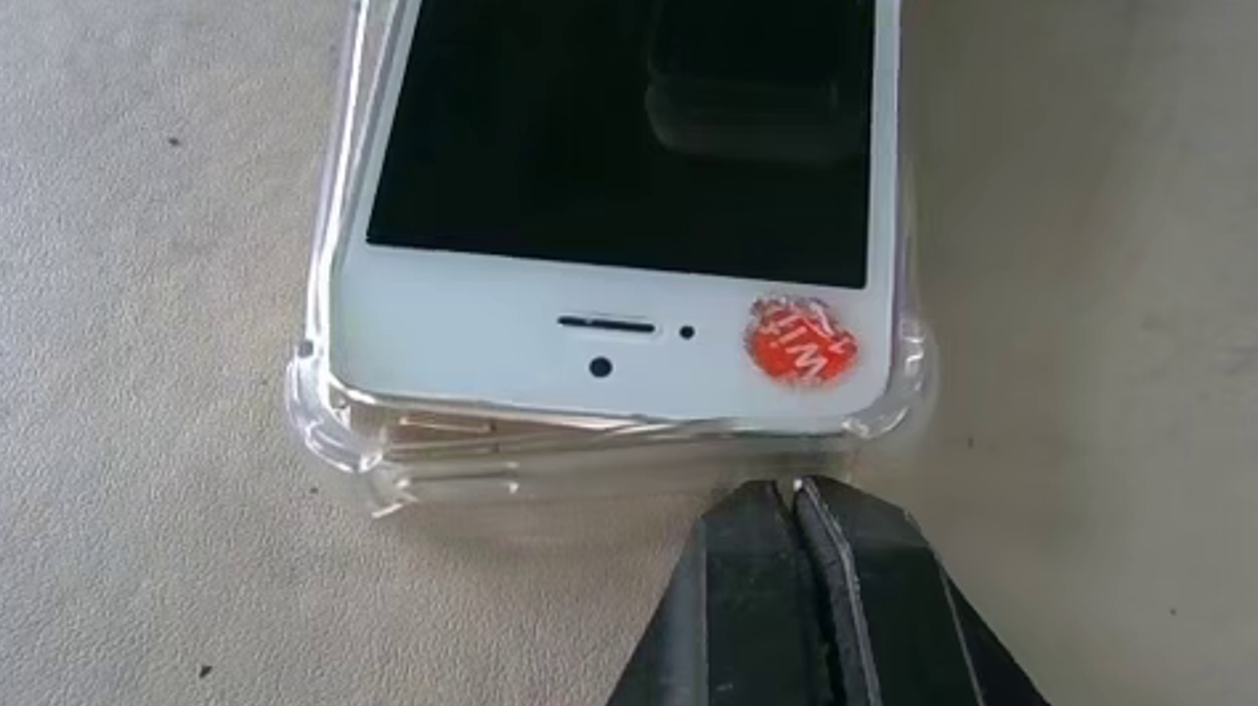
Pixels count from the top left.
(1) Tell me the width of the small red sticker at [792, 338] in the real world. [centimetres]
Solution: Around 1.0 centimetres across.
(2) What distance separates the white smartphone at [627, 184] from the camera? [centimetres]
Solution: The white smartphone at [627, 184] sits about 10.8 centimetres away.
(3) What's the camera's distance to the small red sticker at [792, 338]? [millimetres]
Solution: Maybe 102 millimetres.
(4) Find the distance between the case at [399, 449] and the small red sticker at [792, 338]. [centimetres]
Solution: I'd say 4.0 centimetres.
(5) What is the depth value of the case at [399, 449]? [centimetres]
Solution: 10.4 centimetres, roughly.
